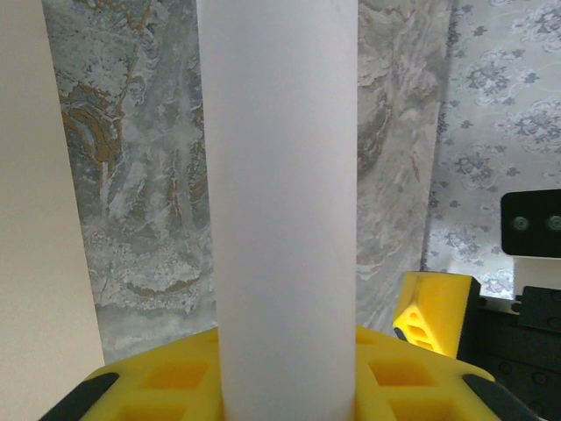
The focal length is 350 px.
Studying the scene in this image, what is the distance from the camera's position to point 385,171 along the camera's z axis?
1.097ft

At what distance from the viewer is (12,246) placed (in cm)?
11.9

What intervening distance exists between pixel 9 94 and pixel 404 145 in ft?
1.07

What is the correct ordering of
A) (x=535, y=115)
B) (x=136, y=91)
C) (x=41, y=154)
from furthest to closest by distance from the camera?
(x=535, y=115), (x=136, y=91), (x=41, y=154)

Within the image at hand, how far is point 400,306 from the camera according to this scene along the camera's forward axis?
7.19 inches

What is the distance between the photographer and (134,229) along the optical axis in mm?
154

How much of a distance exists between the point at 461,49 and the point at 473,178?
17.1cm

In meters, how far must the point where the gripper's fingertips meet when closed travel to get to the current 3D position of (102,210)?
0.10

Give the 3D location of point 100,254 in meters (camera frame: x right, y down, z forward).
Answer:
(-0.078, 0.019, 0.145)

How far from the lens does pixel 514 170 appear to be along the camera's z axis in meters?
0.44

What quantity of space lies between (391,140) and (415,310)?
0.661 feet

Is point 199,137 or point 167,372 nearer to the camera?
point 167,372

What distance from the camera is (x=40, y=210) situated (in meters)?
0.12

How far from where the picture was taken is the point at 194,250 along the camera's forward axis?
7.16 inches

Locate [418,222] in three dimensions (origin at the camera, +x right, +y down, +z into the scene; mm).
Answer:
(172, 15, 441)

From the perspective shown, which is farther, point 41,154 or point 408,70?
point 408,70

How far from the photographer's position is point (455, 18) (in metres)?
0.44

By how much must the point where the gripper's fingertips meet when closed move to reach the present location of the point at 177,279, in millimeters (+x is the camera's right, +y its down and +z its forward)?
(-57, 0, 85)

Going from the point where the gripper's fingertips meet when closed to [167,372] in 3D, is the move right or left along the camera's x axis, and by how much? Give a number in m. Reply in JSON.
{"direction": "left", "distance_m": 0.025}

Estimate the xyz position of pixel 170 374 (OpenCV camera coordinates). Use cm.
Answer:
(-2.3, 3.3, 6.9)

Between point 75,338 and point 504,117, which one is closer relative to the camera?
point 75,338

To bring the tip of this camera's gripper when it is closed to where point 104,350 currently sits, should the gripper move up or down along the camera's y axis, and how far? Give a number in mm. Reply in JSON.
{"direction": "down", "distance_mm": 29}

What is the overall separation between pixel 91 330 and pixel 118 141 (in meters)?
0.08

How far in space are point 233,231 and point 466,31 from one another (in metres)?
0.50

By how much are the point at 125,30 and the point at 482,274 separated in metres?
0.54

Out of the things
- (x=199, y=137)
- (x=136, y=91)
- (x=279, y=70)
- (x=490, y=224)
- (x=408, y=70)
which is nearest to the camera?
(x=279, y=70)

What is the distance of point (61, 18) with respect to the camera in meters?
0.12
